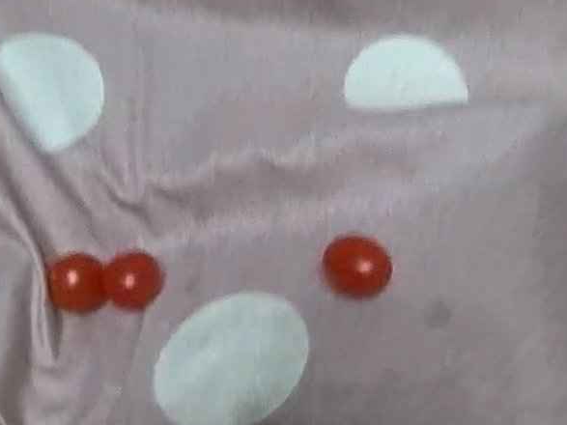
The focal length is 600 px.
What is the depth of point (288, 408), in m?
0.228
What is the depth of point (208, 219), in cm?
30.3
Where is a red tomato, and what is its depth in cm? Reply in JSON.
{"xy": [359, 267], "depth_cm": 23.8}
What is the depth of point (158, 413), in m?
0.245
